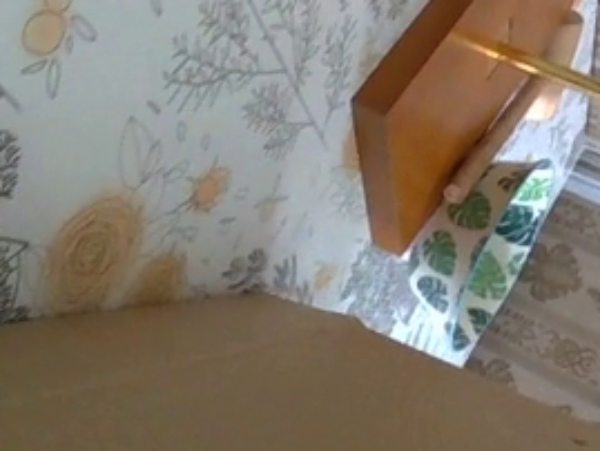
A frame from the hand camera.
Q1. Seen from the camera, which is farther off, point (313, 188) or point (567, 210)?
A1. point (567, 210)

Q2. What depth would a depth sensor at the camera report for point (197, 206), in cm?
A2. 30.3

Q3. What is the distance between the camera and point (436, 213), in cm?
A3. 47.3

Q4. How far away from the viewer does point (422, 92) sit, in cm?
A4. 38.5

